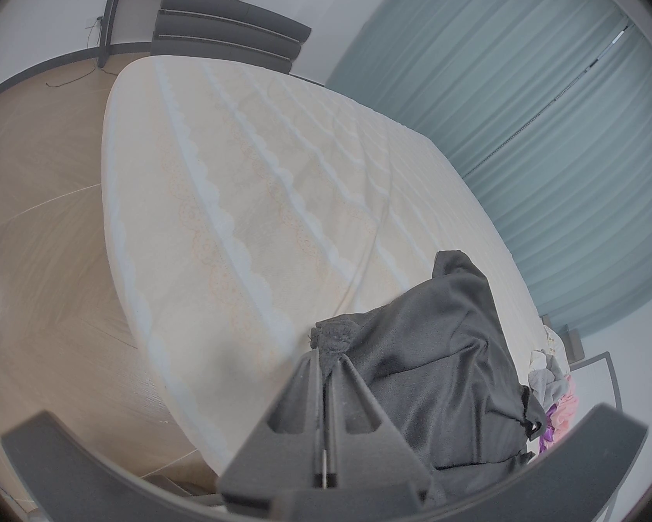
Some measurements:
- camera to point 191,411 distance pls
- The camera is 0.087 m from point 191,411.
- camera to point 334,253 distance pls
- The camera is 0.181 m from point 334,253.
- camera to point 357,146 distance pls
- The camera is 0.325 m from point 357,146.
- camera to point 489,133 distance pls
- The camera is 0.994 m from point 489,133.
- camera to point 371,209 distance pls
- The camera is 0.244 m from point 371,209.
